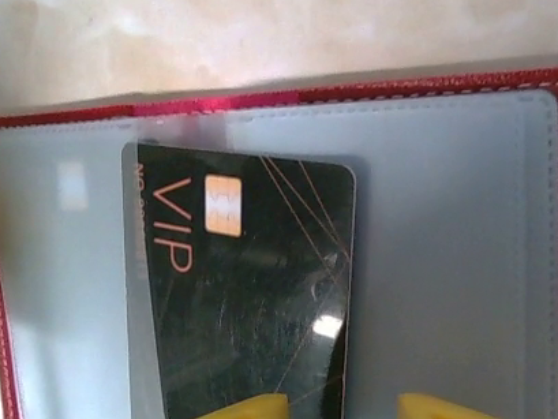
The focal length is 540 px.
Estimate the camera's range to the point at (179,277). It's about 11.6 cm away.
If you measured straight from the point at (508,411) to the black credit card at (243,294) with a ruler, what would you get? roughly 5.3 cm
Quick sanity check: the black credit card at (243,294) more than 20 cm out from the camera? nope
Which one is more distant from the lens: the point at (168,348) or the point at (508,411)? The point at (168,348) is more distant.
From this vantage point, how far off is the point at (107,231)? It's about 13.0 cm away.
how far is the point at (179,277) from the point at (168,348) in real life Looks like 1.7 cm.
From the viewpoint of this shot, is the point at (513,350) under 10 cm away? yep
